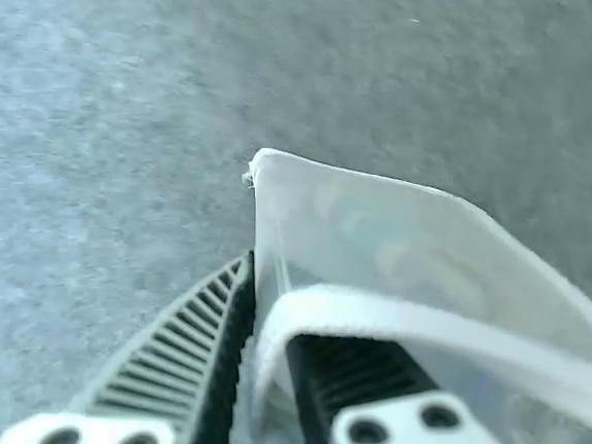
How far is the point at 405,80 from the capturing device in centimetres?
29.1

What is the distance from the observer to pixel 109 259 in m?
0.261

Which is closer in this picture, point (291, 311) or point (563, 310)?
point (291, 311)

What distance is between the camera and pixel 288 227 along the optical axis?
25.3cm

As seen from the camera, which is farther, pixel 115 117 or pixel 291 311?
pixel 115 117

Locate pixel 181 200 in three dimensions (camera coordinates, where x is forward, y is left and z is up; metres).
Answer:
(0.269, 0.066, 0.012)

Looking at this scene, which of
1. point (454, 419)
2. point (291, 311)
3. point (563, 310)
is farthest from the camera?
point (563, 310)

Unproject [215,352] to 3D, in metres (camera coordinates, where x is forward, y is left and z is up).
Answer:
(0.097, 0.017, -0.027)

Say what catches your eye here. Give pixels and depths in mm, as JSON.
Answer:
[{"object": "translucent white pouch", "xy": [409, 255], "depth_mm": 251}]

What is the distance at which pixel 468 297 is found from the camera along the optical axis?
246 millimetres

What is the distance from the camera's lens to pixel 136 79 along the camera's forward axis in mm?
282

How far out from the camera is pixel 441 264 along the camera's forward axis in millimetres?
252

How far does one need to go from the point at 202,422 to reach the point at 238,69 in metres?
0.244

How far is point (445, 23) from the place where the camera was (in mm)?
300

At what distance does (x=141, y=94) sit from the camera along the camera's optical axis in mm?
281

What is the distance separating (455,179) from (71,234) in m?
0.225

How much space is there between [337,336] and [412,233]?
0.549 ft

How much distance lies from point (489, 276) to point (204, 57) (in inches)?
8.40
